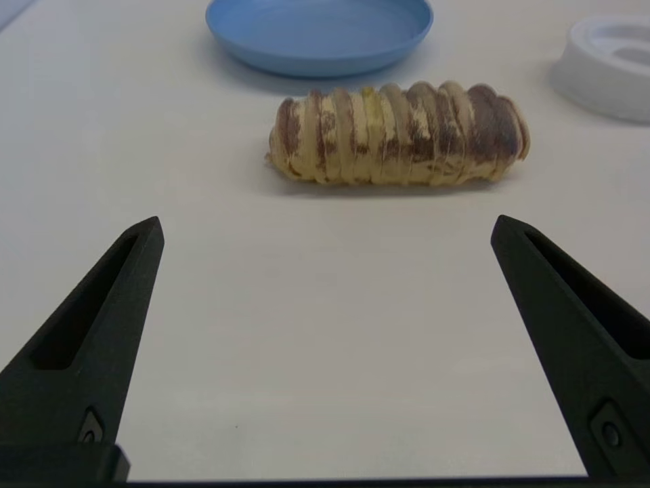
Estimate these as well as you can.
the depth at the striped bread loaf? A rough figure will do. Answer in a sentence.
The striped bread loaf is at a depth of 239 millimetres.
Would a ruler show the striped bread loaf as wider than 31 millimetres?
Yes
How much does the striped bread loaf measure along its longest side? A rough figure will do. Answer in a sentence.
Taking its longest dimension, the striped bread loaf measures about 151 millimetres.
